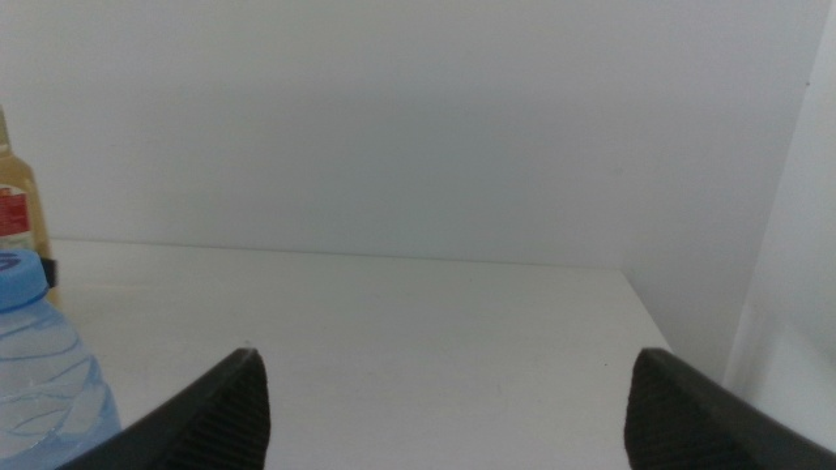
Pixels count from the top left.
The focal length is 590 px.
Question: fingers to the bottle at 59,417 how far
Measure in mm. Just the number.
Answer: 193

